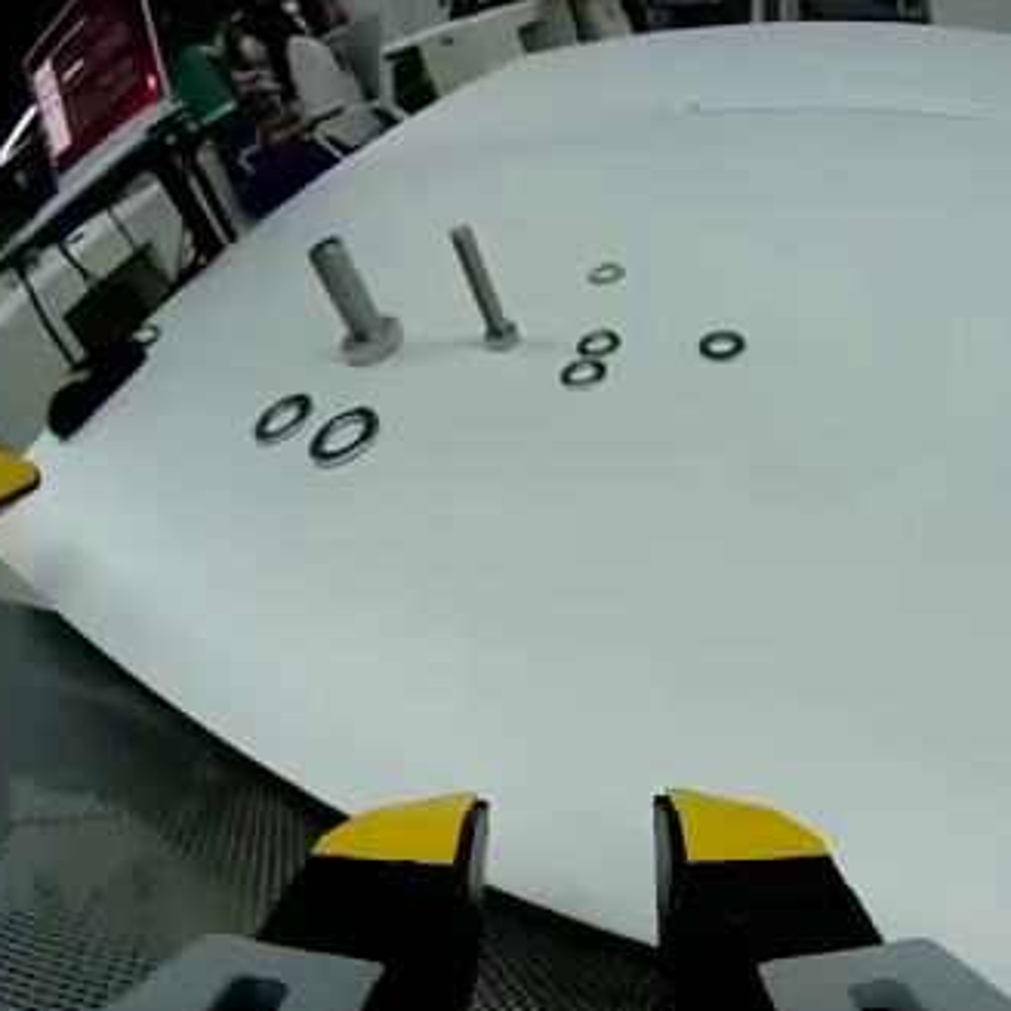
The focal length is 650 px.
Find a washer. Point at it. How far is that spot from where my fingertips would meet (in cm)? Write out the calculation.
Where the fingertips would meet: at (594, 778), depth ≈ 12.8 cm
Washer: at (349, 436), depth ≈ 28.5 cm
Forward = object depth - fingertip depth = 28.5 - 12.8 = 15.7 cm
Right of the fingertips ≈ -9.7 cm
Down from the fingertips ≈ -9.0 cm
Total distance = √(forward² + right² + down²) = √(15.7² + (-9.7)² + (-9.0)²) = 20.5 cm
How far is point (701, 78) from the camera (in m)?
0.574
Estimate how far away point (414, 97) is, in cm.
310.0
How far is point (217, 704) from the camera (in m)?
0.204
